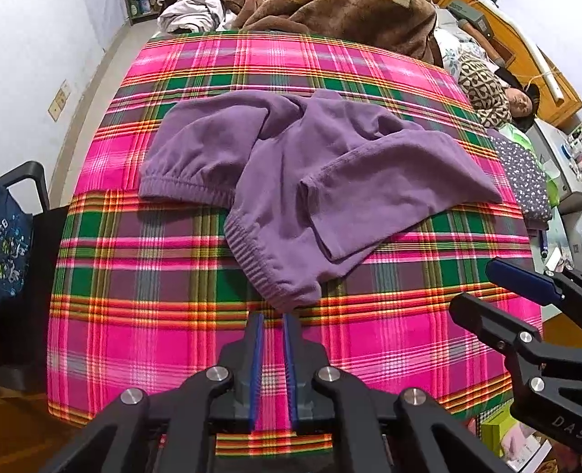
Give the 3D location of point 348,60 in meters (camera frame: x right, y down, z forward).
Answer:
(0.121, -0.353, 0.472)

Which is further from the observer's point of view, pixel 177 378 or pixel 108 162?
pixel 108 162

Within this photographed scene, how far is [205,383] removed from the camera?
73 mm

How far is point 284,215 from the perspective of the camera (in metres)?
0.301

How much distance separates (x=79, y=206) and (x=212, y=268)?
21.2 cm

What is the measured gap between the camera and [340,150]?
316 mm

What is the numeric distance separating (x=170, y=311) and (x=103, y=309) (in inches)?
3.41

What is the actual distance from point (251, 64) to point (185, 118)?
200mm

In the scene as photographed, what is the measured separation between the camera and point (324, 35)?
765mm

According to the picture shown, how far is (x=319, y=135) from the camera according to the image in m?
0.307

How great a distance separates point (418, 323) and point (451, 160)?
0.725 feet

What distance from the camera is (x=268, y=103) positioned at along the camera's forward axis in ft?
0.972

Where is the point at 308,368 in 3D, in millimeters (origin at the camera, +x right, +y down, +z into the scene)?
(6, 44, 87)

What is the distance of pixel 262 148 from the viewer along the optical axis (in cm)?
29.5

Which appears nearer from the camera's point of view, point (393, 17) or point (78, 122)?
point (393, 17)

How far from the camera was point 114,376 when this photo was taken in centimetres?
23.1

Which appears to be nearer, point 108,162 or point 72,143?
point 108,162
